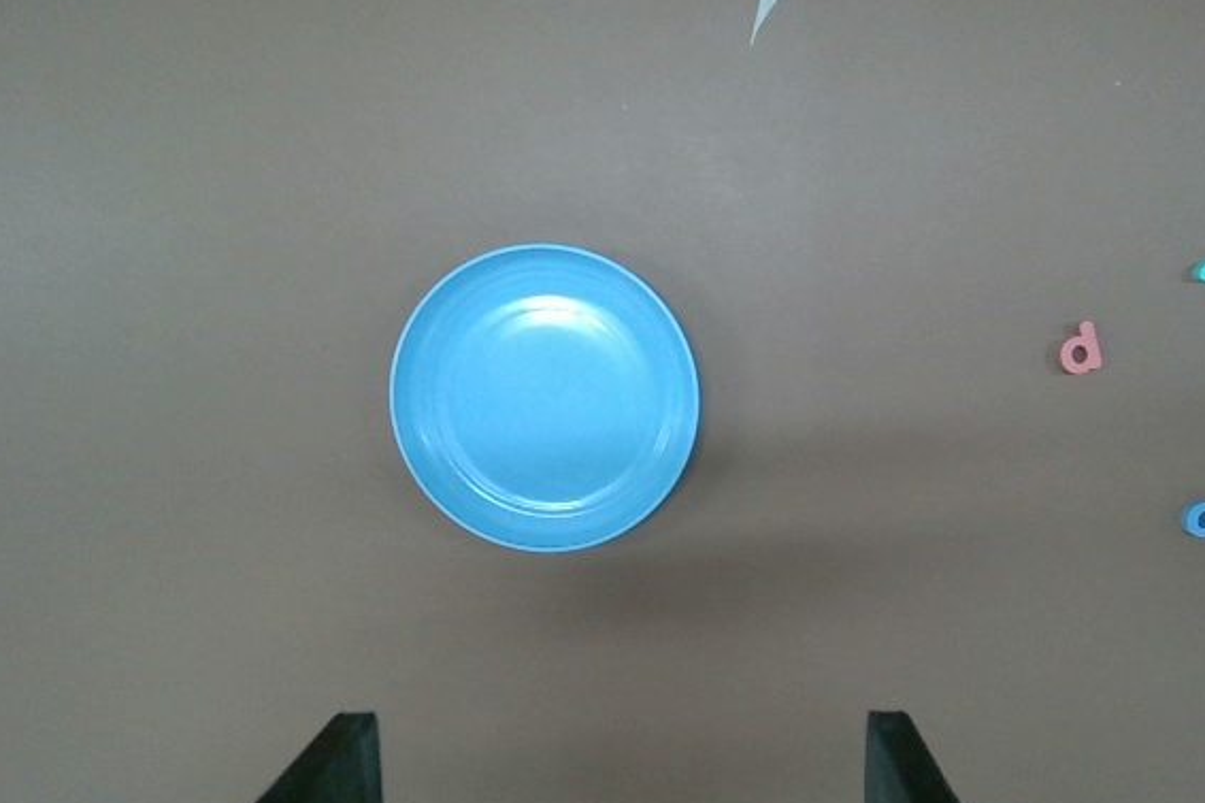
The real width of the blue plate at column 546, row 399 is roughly 199 mm.
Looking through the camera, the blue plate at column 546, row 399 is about 544 mm away.
